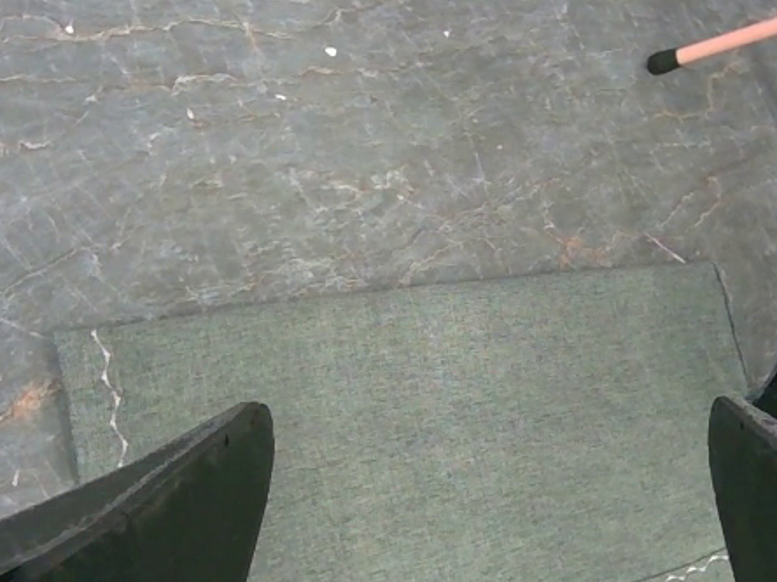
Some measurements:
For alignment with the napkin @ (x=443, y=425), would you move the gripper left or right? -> Left for the napkin @ (x=443, y=425).
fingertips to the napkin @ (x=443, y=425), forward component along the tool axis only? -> Roughly 171 mm.
